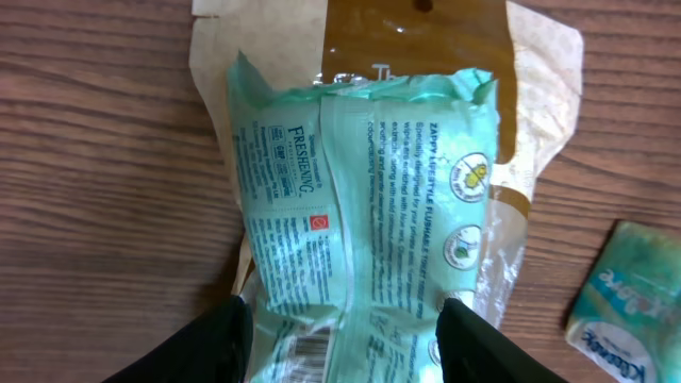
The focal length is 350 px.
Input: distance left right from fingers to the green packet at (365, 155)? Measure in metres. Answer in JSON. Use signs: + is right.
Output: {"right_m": 0.007}
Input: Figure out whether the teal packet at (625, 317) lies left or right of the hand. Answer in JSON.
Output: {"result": "right"}
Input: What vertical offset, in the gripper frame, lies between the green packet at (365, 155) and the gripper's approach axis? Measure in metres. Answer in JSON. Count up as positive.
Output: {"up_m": 0.042}
